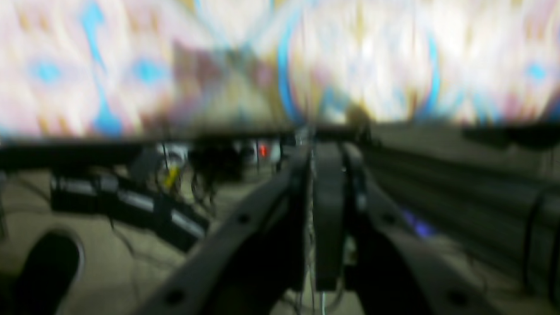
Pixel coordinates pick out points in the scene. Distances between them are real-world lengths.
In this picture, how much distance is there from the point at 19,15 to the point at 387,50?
169 millimetres

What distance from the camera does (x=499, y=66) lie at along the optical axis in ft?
0.598

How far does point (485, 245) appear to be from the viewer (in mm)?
222

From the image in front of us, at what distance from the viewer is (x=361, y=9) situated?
17.7 centimetres

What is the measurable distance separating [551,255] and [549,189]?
0.039 meters

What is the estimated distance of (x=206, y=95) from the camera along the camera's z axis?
0.175 meters

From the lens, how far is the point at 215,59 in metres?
0.174

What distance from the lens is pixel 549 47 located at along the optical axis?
0.601 ft

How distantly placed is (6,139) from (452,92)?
223mm

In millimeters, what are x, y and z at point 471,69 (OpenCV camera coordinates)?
(106, -49, 182)

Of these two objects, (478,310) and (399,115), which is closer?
(478,310)

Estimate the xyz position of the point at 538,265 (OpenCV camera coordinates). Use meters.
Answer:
(0.151, 0.062, 0.177)

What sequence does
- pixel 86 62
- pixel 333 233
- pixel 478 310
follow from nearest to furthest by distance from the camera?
pixel 478 310 < pixel 333 233 < pixel 86 62

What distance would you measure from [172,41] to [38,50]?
0.057m

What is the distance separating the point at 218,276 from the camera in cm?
6.9

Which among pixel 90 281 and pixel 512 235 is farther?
pixel 90 281

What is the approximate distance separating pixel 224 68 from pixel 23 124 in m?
0.094

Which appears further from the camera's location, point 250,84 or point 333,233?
point 250,84

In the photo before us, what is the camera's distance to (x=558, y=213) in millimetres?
166

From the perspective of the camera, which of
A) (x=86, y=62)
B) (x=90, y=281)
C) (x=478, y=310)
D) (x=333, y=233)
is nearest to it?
(x=478, y=310)

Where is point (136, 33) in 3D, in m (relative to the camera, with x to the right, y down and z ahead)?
(-0.064, -0.056, 0.172)

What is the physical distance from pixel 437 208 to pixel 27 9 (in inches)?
11.48

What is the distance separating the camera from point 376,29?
0.178 m
